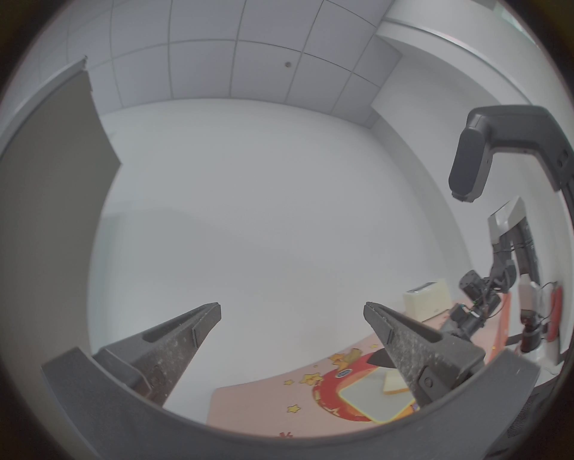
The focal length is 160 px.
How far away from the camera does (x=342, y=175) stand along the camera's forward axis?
0.83 m

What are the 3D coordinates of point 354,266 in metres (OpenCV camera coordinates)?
(0.281, 0.152, 0.617)

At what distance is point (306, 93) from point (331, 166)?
2.656 feet

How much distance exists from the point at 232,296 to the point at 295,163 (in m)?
0.68

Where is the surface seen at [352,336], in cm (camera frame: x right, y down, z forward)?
(24.6, 39.9, 49.2)

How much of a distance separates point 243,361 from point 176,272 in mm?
361

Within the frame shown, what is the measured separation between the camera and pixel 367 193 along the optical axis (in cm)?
84.0

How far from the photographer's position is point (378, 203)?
83.3cm

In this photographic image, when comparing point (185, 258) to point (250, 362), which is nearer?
point (250, 362)

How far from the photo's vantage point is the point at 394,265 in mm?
687

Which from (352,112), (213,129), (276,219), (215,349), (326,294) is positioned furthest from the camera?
(352,112)

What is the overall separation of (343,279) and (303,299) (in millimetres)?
183

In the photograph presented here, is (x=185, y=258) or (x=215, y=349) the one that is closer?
(x=215, y=349)

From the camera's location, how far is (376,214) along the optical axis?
2.577 feet

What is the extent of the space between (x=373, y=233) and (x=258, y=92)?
4.329 feet

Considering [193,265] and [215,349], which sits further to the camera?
[193,265]

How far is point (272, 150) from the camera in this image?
2.544ft

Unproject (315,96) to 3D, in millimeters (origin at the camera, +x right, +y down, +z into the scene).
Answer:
(237, -1154, 1069)

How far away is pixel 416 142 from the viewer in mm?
871

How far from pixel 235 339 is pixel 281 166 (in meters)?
0.74

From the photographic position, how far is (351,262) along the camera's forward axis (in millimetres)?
621

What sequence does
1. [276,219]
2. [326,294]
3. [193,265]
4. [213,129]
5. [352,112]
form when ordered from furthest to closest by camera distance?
[352,112]
[213,129]
[276,219]
[326,294]
[193,265]

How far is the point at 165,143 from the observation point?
53.5 cm
